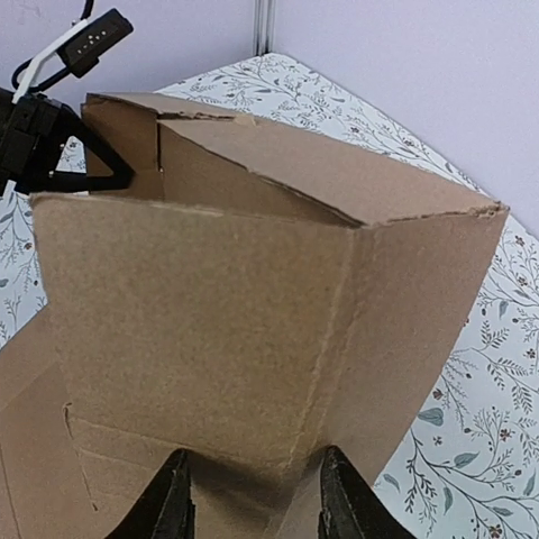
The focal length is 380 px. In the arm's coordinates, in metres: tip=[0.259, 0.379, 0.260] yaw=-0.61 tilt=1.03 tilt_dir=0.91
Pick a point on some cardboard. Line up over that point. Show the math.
Cardboard: pixel (259, 308)
Spot straight below the gripper: (254, 464)
Error right in the picture ≈ -0.003 m
Error up in the picture ≈ 0.025 m
Picture right, in the arm's axes = (cos(yaw), sin(yaw)) = (cos(-0.61), sin(-0.61)) = (0.820, -0.573)
Picture up, in the arm's axes = (-sin(yaw), cos(yaw)) = (0.573, 0.820)
Move = error right × picture right + error up × picture up = -0.003 × (0.820, -0.573) + 0.025 × (0.573, 0.820) = (0.012, 0.022) m
New position = tip + move = (0.259, 0.379) + (0.012, 0.022) = (0.271, 0.401) m
Distance to move = √(0.012² + 0.022²) = 0.025 m
Lined up before moving (within 0.02 m)? 0.025 ≥ 0.02, so no
